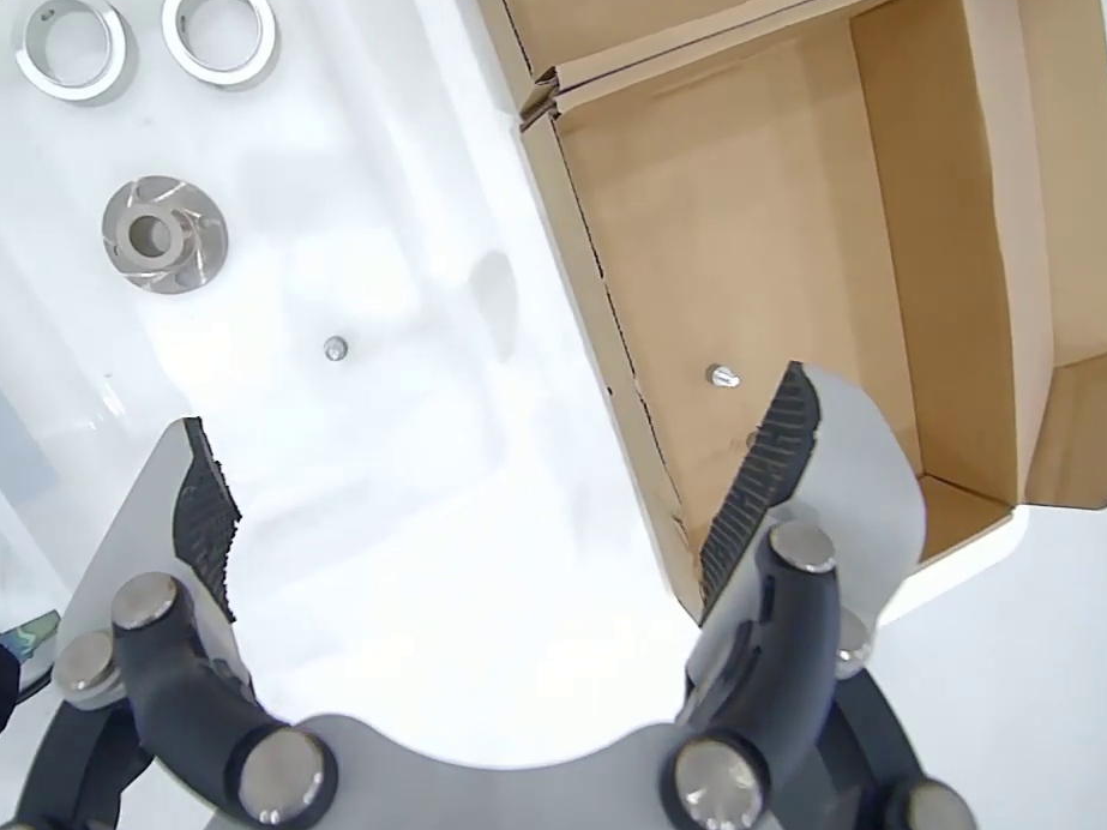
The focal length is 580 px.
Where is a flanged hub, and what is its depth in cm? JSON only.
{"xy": [163, 234], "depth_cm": 26.8}
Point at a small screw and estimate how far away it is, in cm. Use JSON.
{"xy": [722, 373], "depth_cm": 35.2}
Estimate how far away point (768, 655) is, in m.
0.07
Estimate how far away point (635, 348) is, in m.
0.34
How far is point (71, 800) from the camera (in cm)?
6.7
